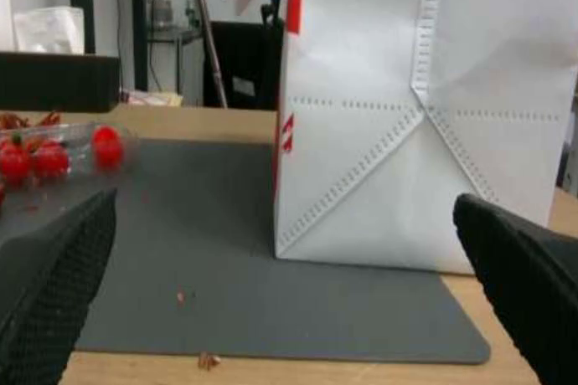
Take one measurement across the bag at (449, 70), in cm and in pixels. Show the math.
Actual span ≈ 19.6 cm
Opposite edges: (282, 58), (575, 80)
Apparent span = √((575 − 282)² + (80 − 58)²) = 294 px
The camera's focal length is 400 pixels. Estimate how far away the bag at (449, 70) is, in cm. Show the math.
Depth = focal length × actual span ÷ apparent span = 400 × 19.6 ÷ 294 = 26.7 cm
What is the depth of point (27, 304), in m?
0.077
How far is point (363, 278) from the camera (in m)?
0.297
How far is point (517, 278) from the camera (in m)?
0.089
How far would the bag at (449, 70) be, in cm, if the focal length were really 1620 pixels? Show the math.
Depth = focal length × actual span ÷ apparent span = 1620 × 19.6 ÷ 294 = 108.0 cm
